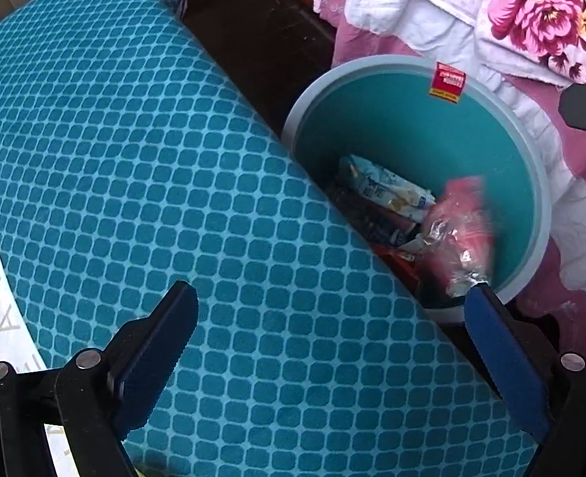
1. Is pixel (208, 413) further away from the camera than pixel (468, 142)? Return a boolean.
false
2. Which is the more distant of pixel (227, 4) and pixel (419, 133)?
pixel (227, 4)
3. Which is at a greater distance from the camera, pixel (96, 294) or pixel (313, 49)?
pixel (313, 49)
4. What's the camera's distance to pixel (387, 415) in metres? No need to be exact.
approximately 0.15 metres
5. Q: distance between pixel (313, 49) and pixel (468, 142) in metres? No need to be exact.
approximately 0.69 metres
